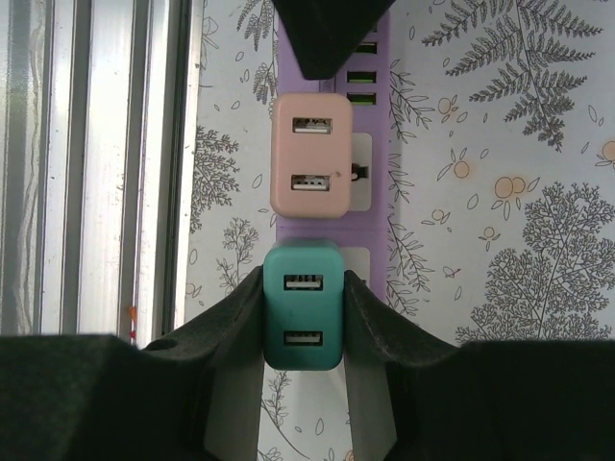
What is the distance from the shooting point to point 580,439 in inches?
1.15

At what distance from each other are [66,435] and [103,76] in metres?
0.207

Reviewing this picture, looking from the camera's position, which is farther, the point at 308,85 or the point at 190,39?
the point at 190,39

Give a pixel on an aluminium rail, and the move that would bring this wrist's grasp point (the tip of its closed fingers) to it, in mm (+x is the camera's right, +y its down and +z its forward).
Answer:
[95,174], offset (-109, -47, 45)

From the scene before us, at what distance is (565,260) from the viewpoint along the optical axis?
0.647 ft

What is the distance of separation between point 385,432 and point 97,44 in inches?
8.62

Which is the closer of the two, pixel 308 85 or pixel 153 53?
pixel 308 85

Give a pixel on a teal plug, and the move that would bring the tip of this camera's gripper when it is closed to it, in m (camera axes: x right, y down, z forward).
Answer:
(302, 330), offset (-0.001, 0.013, -0.031)

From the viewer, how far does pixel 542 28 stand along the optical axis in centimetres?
19.3

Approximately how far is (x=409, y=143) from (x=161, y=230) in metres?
0.136

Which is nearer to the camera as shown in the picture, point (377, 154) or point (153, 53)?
point (377, 154)

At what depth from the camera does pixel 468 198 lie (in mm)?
195

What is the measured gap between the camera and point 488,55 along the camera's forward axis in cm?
19.3

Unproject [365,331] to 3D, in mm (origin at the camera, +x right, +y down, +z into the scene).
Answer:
(13, 23, 86)

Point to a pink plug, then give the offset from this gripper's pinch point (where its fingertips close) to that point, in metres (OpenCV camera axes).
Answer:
[308,167], offset (0.002, -0.038, -0.032)

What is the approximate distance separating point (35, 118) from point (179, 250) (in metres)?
0.099

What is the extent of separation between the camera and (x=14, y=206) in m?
0.193

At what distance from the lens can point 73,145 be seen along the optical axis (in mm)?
193

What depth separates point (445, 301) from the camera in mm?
197

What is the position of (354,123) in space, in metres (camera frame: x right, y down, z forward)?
(0.019, -0.046, 0.163)
